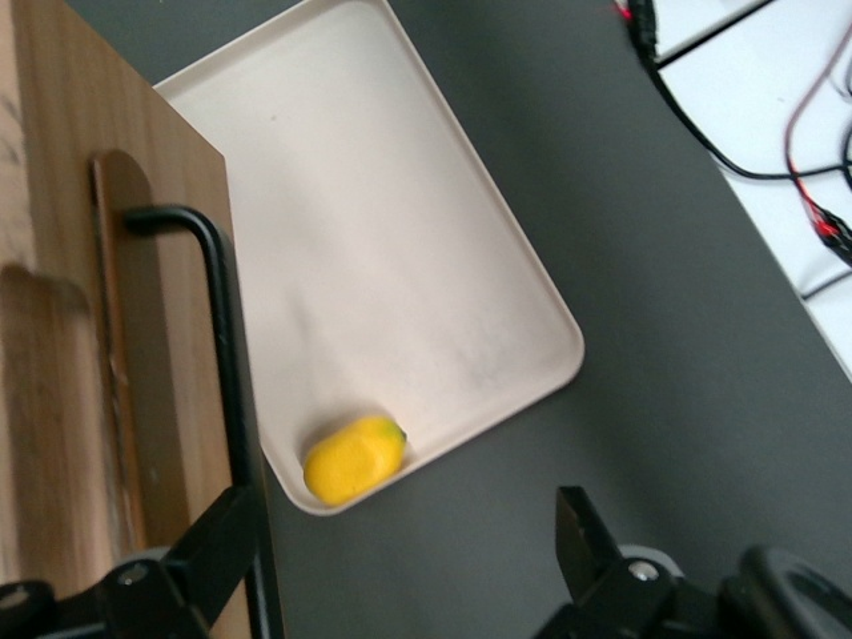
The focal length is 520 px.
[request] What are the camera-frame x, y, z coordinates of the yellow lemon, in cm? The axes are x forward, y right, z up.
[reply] (37.6, -5.6, -10.2)
